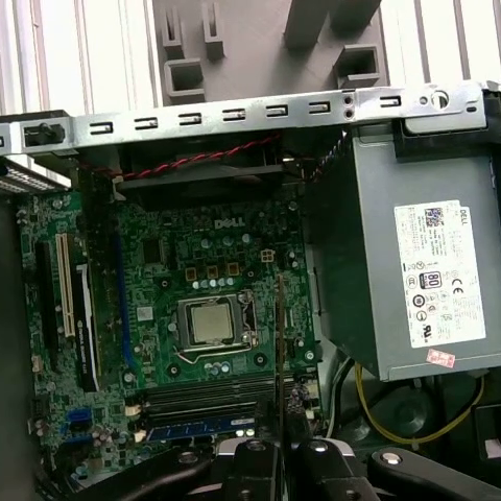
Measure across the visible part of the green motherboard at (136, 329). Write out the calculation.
True span ≈ 24.3 cm
Endpoints: (31, 336), (312, 318)
Span in the image = sqrt((312 - 31)^2 + (336 - 318)^2) = 282 px
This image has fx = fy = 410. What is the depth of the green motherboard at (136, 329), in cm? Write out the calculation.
Distance = focal length * true span / span in the image = 410 * 24.3 / 282 = 35.3 cm
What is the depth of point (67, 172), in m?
0.29
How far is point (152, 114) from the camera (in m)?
0.20
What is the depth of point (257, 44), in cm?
37.6
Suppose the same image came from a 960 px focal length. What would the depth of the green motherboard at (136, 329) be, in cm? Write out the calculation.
Distance = focal length * true span / span in the image = 960 * 24.3 / 282 = 82.7 cm
